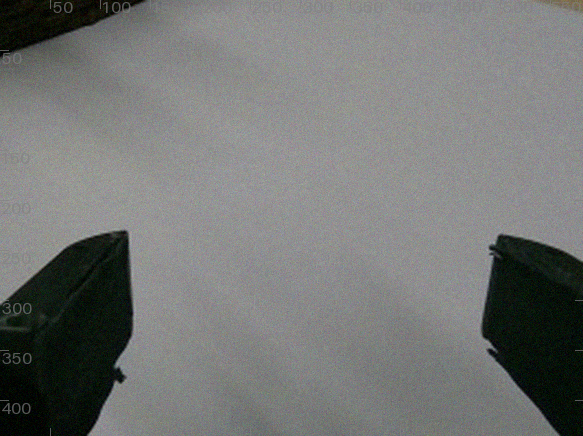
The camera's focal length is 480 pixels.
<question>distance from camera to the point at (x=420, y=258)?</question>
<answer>Estimated at 0.215 meters.</answer>
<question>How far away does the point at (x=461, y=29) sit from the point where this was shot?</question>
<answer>Roughly 0.359 meters from the viewpoint.</answer>
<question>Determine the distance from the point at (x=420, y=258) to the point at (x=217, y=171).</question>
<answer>Estimated: 0.114 meters.</answer>
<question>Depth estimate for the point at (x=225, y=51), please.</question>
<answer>Its depth is about 0.344 meters.</answer>
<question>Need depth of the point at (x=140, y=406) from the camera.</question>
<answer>0.168 meters from the camera.</answer>
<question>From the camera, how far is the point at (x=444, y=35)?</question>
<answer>0.354 meters, roughly.</answer>
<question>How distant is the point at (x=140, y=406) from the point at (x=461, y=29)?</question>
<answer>Roughly 0.335 meters.</answer>
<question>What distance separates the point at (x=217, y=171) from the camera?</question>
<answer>Maybe 0.255 meters.</answer>
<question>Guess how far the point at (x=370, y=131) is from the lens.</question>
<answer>Maybe 0.278 meters.</answer>
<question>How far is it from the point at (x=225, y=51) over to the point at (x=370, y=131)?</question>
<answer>About 0.135 meters.</answer>
